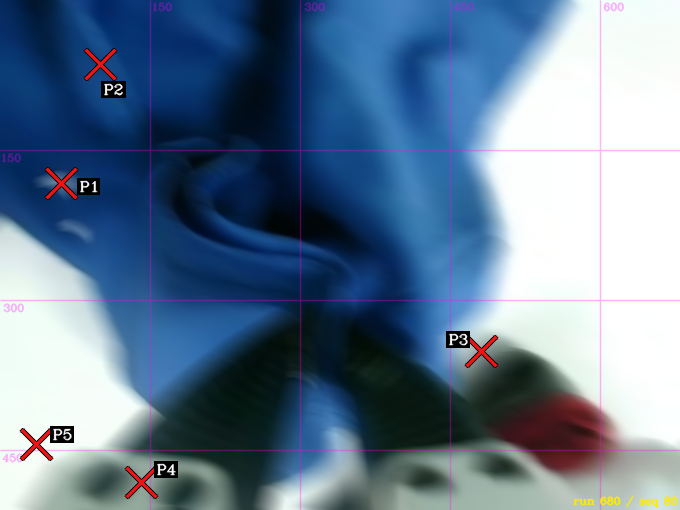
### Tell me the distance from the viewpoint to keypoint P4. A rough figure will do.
approx. 0.07 m

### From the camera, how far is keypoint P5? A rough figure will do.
approx. 0.17 m

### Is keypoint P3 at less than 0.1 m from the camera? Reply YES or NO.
NO

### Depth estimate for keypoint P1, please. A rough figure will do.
approx. 0.14 m

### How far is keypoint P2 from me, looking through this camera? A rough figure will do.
approx. 0.13 m

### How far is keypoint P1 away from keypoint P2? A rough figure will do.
approx. 0.04 m

